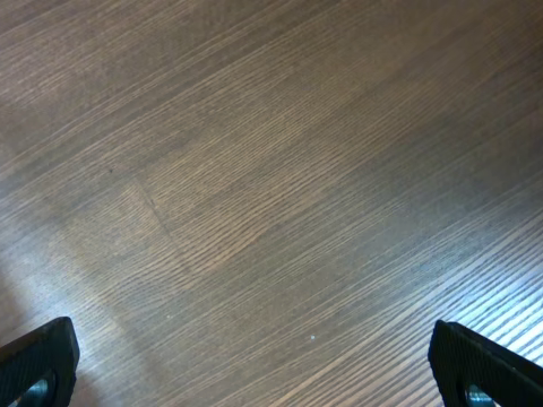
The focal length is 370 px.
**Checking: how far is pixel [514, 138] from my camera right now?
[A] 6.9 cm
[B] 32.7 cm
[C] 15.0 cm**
B

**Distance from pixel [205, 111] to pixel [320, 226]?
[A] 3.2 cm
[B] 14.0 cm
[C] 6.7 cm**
B

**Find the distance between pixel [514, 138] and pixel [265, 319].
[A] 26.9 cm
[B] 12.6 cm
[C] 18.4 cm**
A

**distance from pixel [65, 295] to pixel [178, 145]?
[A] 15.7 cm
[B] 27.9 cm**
A

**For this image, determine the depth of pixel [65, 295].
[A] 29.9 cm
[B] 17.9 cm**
A

